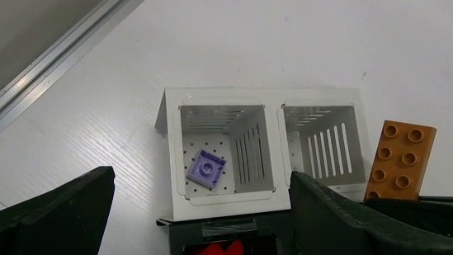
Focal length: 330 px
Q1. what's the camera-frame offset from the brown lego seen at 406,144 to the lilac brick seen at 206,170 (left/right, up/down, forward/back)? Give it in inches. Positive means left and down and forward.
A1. [+5.5, +1.2, +5.3]

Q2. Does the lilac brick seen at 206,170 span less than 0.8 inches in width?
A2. No

